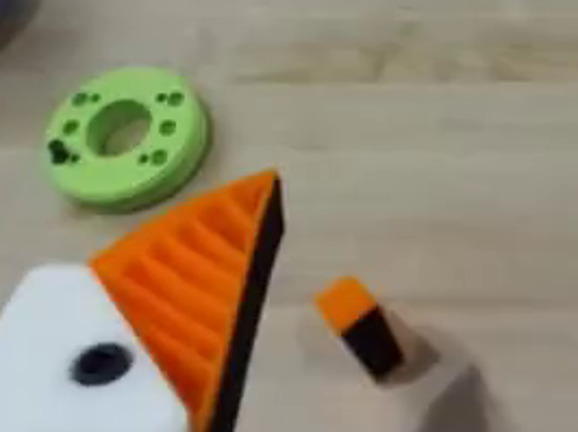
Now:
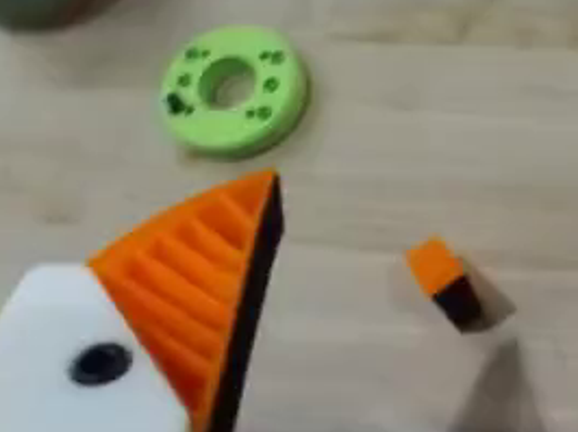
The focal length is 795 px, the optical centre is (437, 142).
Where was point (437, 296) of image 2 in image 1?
[351, 334]
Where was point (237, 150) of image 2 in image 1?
[130, 200]
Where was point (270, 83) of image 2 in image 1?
[167, 126]
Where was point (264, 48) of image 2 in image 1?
[161, 90]
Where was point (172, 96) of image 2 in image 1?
[56, 144]
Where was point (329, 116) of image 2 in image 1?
[233, 159]
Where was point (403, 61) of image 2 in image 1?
[314, 100]
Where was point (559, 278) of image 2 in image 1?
[489, 321]
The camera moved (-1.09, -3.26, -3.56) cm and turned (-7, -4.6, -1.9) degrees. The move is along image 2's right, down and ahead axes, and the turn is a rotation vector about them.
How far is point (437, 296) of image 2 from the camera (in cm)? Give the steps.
Same point in image 1: (351, 334)
Lens distortion: small
With the camera's turn undone = (351, 334) rotated by (7, 4.6, 1.9) degrees = (412, 231)
Disparity in y = 231 - 296 = -65 px
Pixels from centre = 231 - 142 = 89 px
Depth = (focal length * move down - pixels from centre * move ahead) / disparity = (795 * (-3.26) - 89 * (-3.56)) / (-65) = (-2591.7 - (-316.84)) / (-65) = -2274.86 / (-65) = 35.0 cm
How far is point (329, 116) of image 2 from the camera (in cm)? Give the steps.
Same point in image 1: (233, 159)
Lens distortion: small
With the camera's turn undone = (233, 159) rotated by (7, 4.6, 1.9) degrees = (300, 56)
Disparity in y = 56 - 116 = -60 px
Pixels from centre = 56 - 142 = -86 px
Depth = (focal length * move down - pixels from centre * move ahead) / disparity = (795 * (-3.26) - (-86) * (-3.56)) / (-60) = (-2591.7 - 306.16) / (-60) = -2897.86 / (-60) = 48.3 cm
